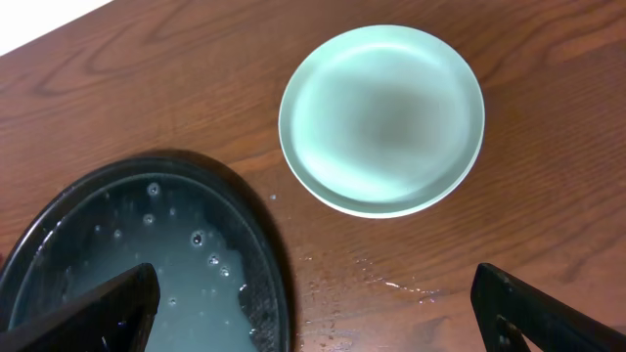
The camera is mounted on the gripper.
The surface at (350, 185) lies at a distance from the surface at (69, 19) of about fifty-one centimetres.
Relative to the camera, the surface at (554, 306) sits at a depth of seven centimetres.
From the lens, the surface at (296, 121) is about thirty-two centimetres away.
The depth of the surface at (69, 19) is forty-eight centimetres.
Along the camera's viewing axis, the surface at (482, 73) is thirty-one centimetres out.
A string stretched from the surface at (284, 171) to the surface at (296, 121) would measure five centimetres.
